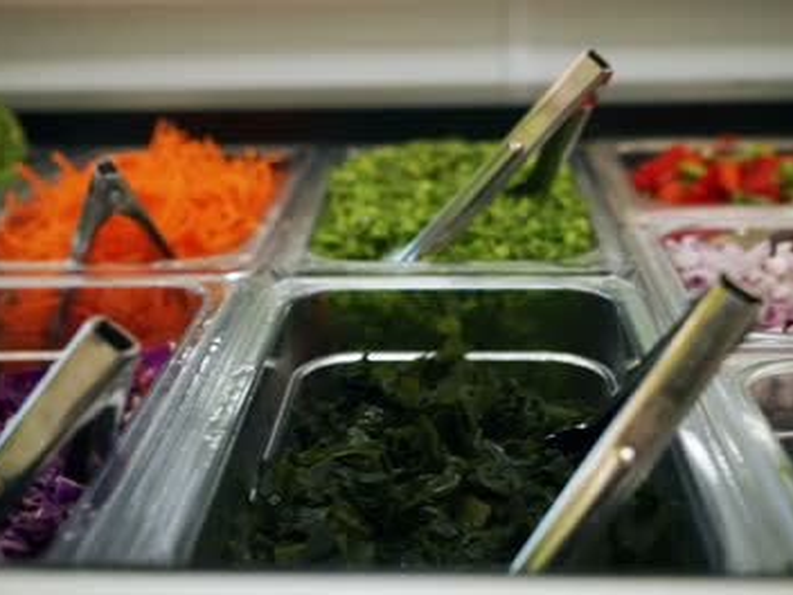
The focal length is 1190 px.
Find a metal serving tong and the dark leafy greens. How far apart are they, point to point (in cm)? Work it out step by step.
Metal serving tong: pixel (640, 424), depth ≈ 35.9 cm
Dark leafy greens: pixel (429, 474), depth ≈ 44.0 cm
Difference in the image plane ≈ 6.8 cm
Depth difference = 44.0 − 35.9 = 8.1 cm
Straight-line distance = √(difference in the image plane² + depth difference²) = √(6.8² + 8.1²) = 10.6 cm
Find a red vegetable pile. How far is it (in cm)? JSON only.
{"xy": [735, 176], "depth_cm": 63.2}
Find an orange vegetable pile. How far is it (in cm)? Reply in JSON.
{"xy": [163, 188], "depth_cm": 60.4}
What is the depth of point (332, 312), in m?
0.527
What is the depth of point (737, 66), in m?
0.658
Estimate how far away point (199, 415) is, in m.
0.431
